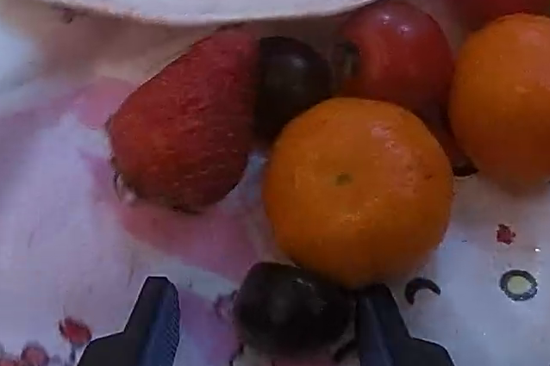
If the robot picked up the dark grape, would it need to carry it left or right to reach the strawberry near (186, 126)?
left
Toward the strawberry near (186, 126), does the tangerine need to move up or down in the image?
up
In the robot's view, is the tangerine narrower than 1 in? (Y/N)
N
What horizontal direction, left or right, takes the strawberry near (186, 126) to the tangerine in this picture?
right
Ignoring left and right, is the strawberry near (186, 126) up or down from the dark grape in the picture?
up
